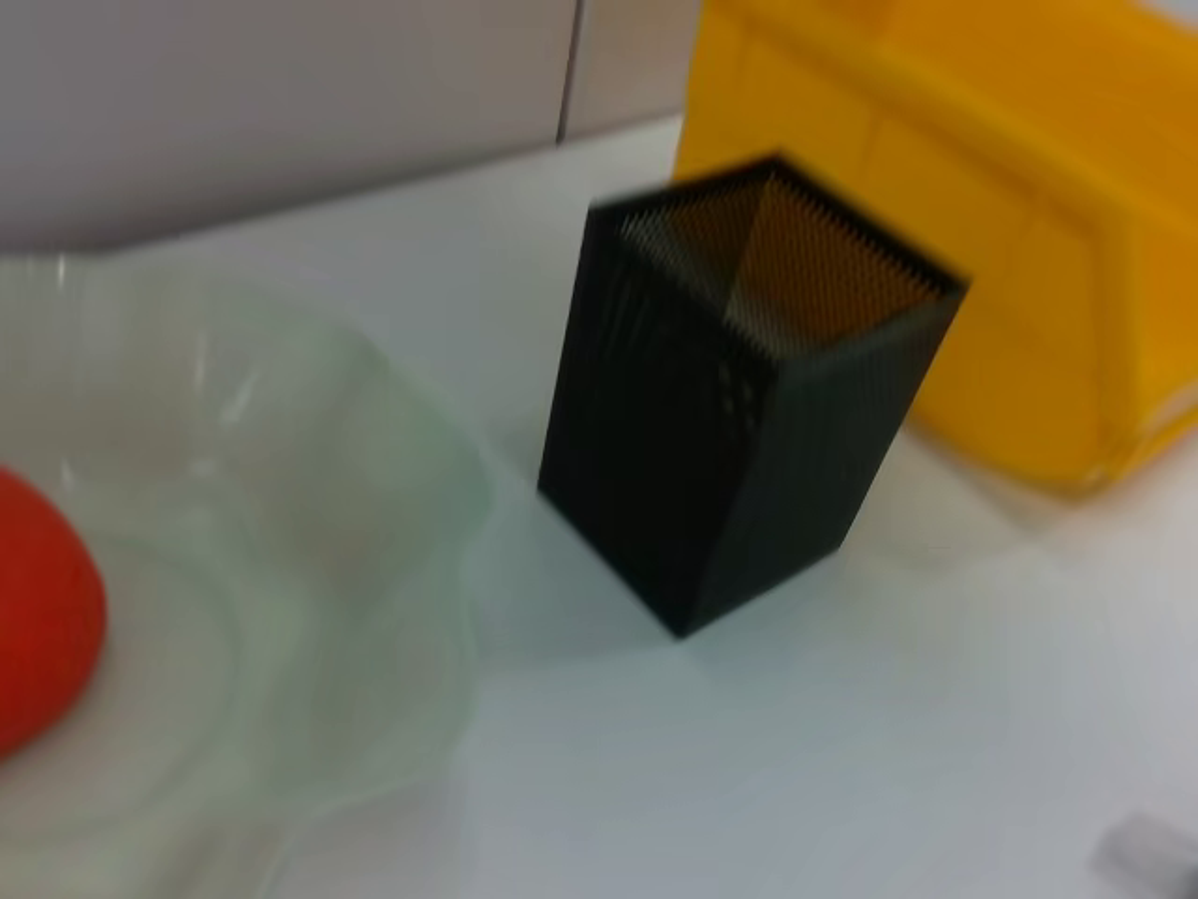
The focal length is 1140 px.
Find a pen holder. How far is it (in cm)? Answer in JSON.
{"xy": [740, 422], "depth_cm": 27.3}
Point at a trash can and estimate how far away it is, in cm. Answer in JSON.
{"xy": [974, 208], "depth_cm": 35.6}
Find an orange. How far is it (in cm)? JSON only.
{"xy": [38, 607], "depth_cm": 25.0}
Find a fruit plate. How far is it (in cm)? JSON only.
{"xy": [283, 620], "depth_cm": 31.2}
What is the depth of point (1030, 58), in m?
0.45
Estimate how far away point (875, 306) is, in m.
0.31
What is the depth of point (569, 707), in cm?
31.2
